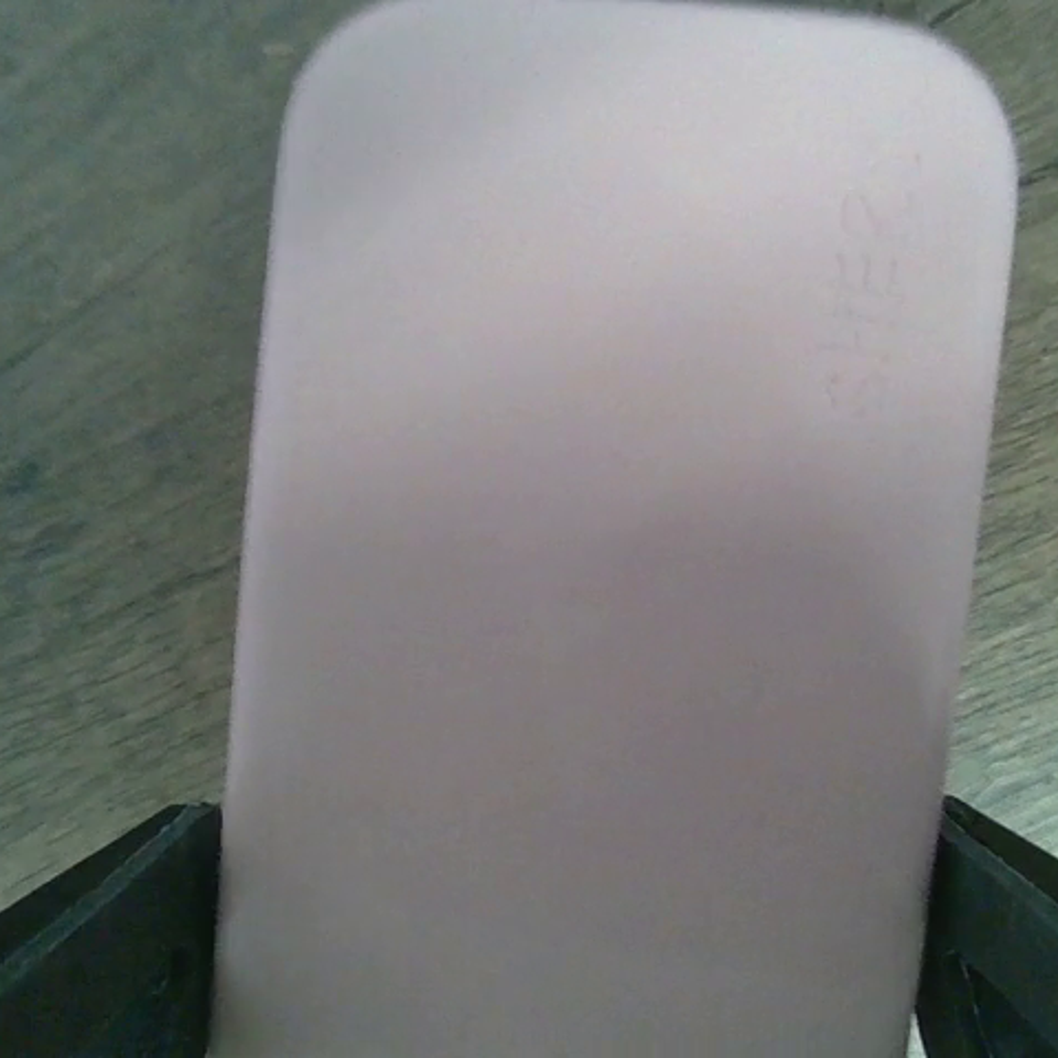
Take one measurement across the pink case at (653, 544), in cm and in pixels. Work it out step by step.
Real span: about 6.6 cm
Opposite edges: (247, 512), (970, 569)
Span in the image = sqrt((970 - 247)^2 + (569 - 512)^2) = 725 px
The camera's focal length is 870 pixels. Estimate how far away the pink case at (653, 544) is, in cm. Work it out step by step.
Distance = focal length * real span / span in the image = 870 * 6.6 / 725 = 7.9 cm
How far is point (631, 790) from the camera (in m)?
0.078
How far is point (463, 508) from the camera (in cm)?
7.8
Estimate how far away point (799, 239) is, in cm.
7.6
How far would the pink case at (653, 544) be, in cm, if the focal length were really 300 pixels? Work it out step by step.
Distance = focal length * real span / span in the image = 300 * 6.6 / 725 = 2.7 cm
